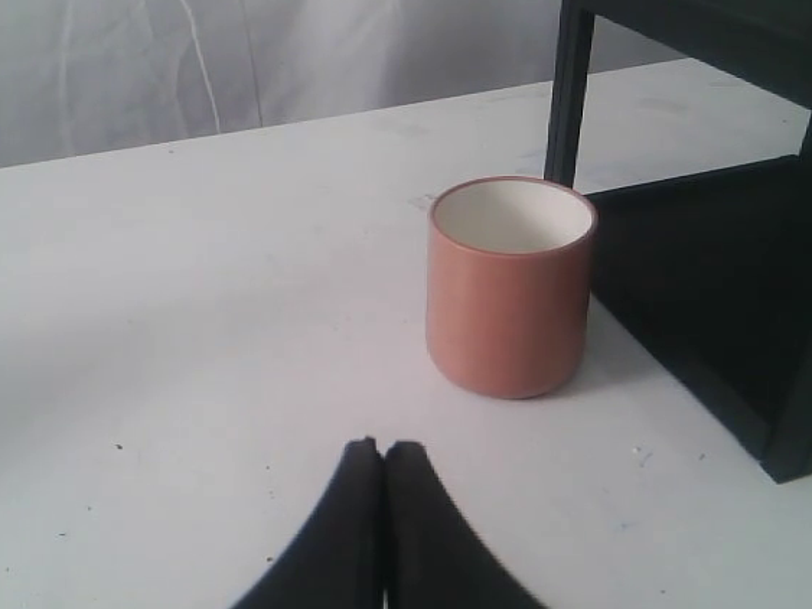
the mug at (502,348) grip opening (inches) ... 3.1
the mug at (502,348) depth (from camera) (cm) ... 34.5
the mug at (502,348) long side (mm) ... 115
